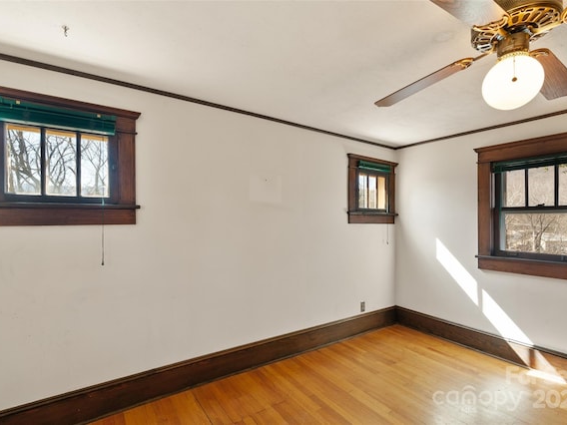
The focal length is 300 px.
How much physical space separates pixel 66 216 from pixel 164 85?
122 centimetres

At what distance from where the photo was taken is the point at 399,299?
165 inches

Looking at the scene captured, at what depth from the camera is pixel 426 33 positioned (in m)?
1.64

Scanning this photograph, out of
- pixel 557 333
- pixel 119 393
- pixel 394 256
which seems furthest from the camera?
pixel 394 256

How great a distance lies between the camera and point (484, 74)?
2085mm

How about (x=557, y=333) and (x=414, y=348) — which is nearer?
(x=557, y=333)

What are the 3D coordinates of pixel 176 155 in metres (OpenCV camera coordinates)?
(-0.91, -0.49, 2.54)

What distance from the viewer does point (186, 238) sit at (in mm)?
2573

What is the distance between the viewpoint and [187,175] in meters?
2.58

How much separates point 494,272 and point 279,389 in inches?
103

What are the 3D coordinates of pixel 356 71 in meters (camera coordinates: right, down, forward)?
(0.52, -1.00, 2.08)

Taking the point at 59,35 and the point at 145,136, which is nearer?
the point at 59,35

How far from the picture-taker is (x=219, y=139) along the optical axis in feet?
9.03

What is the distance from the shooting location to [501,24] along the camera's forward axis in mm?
1268

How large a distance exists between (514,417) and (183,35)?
3.47 metres

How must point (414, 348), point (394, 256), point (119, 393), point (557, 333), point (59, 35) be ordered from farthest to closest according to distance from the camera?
1. point (394, 256)
2. point (414, 348)
3. point (557, 333)
4. point (119, 393)
5. point (59, 35)

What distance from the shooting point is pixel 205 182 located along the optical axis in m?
2.67

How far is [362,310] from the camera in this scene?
385 cm

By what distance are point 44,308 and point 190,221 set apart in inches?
44.9

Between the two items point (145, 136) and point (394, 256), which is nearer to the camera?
point (145, 136)

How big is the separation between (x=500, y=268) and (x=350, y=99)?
244 cm

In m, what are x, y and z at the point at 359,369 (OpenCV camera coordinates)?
(0.75, 1.55, 2.89)

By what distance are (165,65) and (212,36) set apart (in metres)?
0.54
